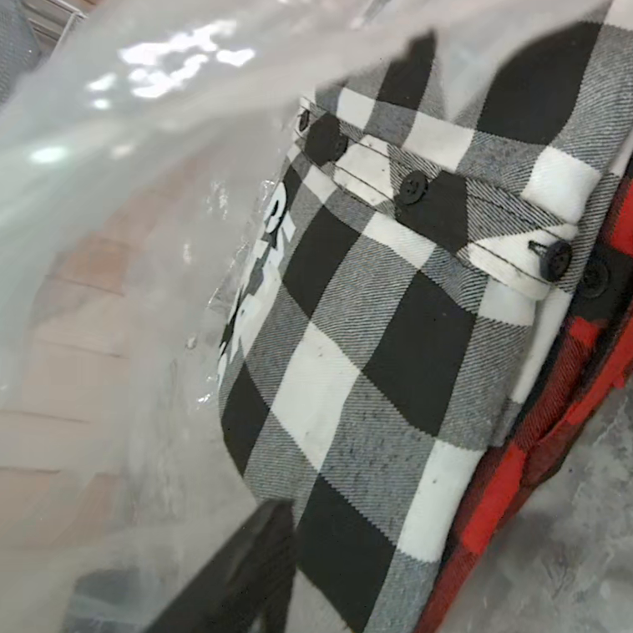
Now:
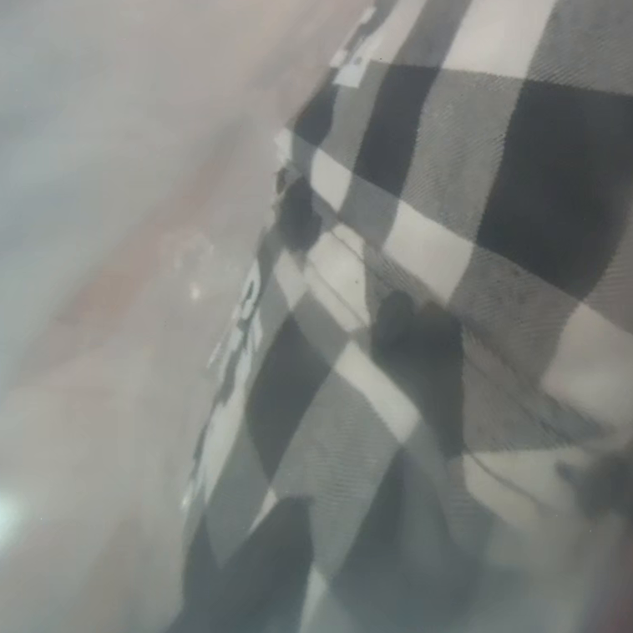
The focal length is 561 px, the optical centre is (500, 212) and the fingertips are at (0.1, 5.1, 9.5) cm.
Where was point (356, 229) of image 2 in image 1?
[380, 137]
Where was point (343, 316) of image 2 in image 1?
[370, 196]
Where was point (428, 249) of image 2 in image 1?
[440, 139]
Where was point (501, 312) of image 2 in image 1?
[494, 164]
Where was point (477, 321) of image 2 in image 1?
[477, 173]
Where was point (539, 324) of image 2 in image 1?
[520, 163]
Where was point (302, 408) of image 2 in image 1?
[336, 265]
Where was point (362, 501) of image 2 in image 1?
[387, 310]
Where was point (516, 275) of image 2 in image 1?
[504, 143]
